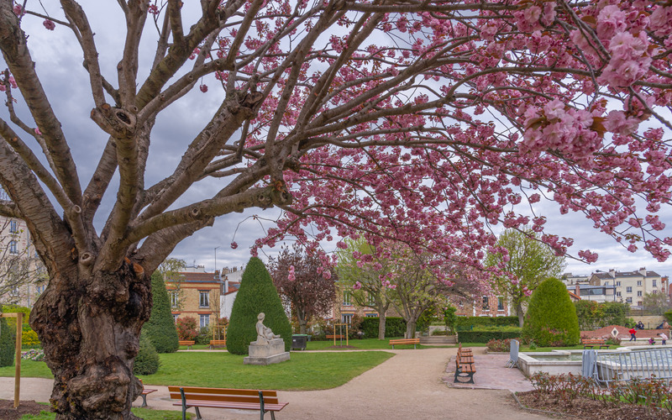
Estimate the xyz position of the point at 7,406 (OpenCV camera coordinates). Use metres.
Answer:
(-5.67, 3.39, 8.22)

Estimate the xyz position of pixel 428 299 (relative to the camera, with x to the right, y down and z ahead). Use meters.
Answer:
(4.95, 4.77, 25.39)

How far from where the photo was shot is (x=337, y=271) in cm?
3009

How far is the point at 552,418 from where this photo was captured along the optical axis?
7.62m

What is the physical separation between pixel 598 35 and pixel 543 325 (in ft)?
60.7

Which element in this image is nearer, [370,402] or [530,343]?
[370,402]

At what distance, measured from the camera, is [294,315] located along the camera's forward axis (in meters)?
30.1

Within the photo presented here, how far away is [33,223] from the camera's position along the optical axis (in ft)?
16.2

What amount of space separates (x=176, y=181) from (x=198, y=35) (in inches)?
60.0

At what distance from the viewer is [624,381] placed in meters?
9.68

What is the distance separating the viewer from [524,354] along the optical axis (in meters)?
14.1

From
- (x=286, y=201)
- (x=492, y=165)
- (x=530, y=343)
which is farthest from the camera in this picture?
(x=530, y=343)

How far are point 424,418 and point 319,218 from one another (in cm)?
404

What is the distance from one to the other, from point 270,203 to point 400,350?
19569mm

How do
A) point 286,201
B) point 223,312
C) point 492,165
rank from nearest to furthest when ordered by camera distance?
point 286,201, point 492,165, point 223,312

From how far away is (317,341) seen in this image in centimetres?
2967

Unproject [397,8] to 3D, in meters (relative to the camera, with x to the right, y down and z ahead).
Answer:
(0.56, -1.81, 4.28)

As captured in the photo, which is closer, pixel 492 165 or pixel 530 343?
pixel 492 165

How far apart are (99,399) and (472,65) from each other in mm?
5812

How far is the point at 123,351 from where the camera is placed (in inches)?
206

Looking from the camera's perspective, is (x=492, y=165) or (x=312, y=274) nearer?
(x=492, y=165)

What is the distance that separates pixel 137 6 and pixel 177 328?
2547 centimetres

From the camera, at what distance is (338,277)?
32438 millimetres
